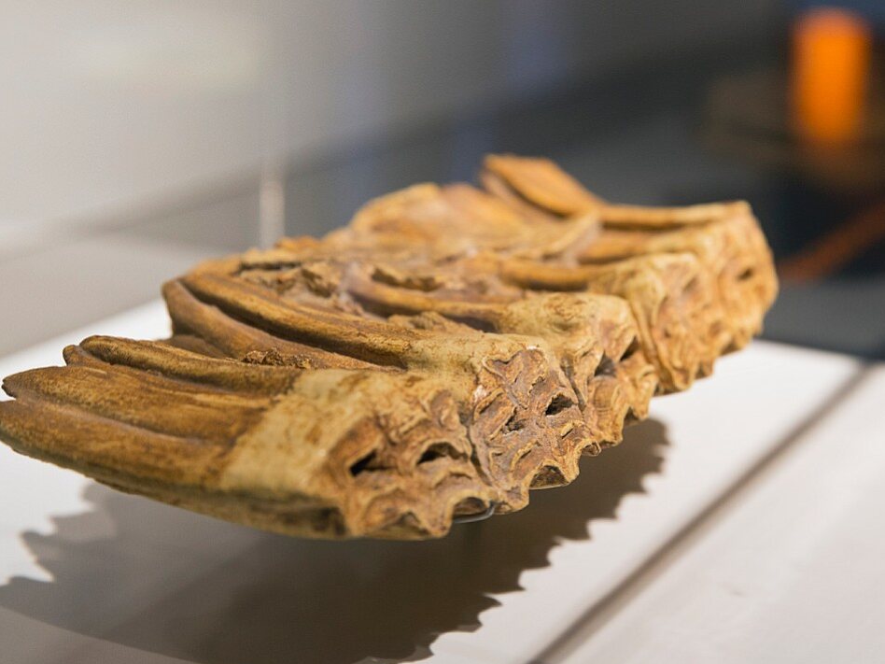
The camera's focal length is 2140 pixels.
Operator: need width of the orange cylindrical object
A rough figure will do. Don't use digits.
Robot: thirty-nine millimetres
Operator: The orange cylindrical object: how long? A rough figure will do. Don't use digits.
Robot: seventy millimetres
